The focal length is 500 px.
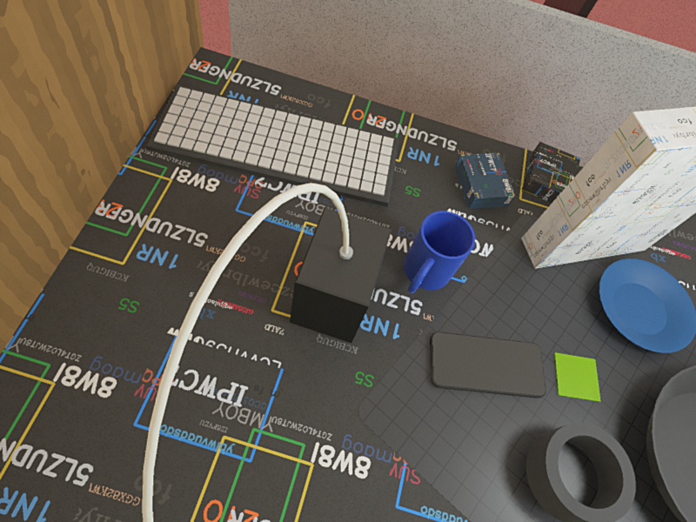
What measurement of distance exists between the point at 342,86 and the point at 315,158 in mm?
372

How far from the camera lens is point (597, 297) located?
0.725 m

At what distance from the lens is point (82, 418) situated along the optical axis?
55.0 centimetres

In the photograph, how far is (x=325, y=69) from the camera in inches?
40.45

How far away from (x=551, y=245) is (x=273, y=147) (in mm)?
420

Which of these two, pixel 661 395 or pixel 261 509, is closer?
pixel 261 509

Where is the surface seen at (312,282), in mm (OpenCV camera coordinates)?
(-37, 23, 534)

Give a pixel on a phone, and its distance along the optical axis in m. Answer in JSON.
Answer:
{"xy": [486, 364], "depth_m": 0.641}

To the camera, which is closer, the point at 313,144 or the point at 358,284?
the point at 358,284

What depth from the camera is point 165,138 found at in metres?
0.724

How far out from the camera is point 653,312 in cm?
72.3

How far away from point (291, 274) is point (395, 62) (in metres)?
0.528

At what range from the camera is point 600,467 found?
1.960ft

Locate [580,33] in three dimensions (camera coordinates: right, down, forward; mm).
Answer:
(384, -375, 829)

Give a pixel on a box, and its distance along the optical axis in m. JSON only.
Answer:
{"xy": [550, 171], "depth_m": 0.789}

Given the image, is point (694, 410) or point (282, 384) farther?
point (694, 410)

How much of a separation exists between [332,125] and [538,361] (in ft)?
1.495

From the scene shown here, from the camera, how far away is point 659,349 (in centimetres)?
67.7

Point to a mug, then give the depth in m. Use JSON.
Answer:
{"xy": [445, 241], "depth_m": 0.696}

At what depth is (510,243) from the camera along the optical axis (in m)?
0.748
